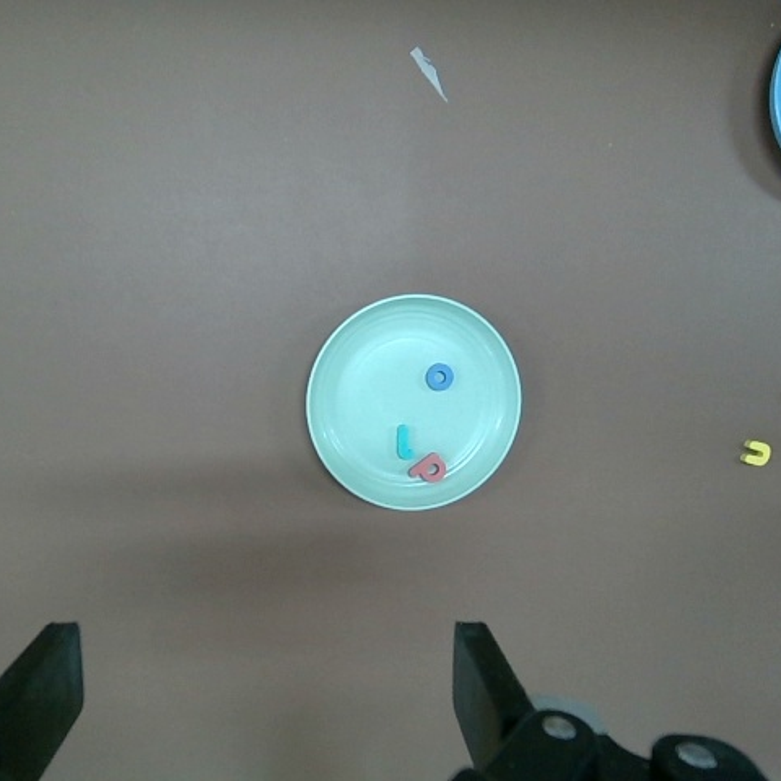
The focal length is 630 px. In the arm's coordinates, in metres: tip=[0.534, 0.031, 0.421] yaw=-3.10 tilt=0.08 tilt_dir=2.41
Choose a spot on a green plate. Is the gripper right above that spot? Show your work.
Green plate: pixel (366, 383)
Where the gripper would land: (272, 399)
Offset right in the image ≈ 0.088 m
Offset up in the image ≈ 0.014 m
Image right, in the arm's axes = (cos(yaw), sin(yaw)) = (cos(-3.10), sin(-3.10)) = (-0.999, -0.042)
Image up, in the arm's axes = (-sin(yaw), cos(yaw)) = (0.042, -0.999)
Move = offset right × image right + offset up × image up = 0.088 × (-0.999, -0.042) + 0.014 × (0.042, -0.999) = (-0.087, -0.018) m
Target = tip + move = (0.534, 0.031) + (-0.087, -0.018) = (0.447, 0.013) m
Distance to move = √((-0.087)² + (-0.018)²) = 0.089 m
Lined up (within 0.02 m)? 0.089 ≥ 0.02, so no
